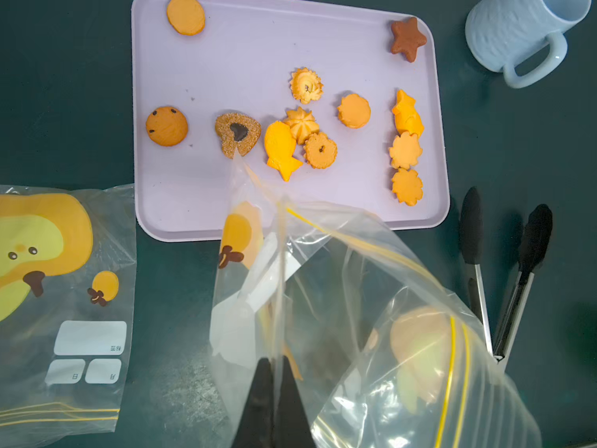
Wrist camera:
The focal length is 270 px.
**Question:** Before I do anything, I need to know how wide one of the cookies is.
**Answer:** ~4.0 cm

**Question:** Tell me the distance between the camera and the tray.
**Answer:** ~30.9 cm

